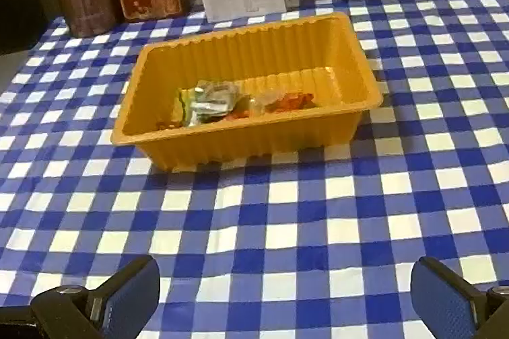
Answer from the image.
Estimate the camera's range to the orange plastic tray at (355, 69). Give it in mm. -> approximately 552 millimeters
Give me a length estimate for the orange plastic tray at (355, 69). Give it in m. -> approximately 0.278 meters
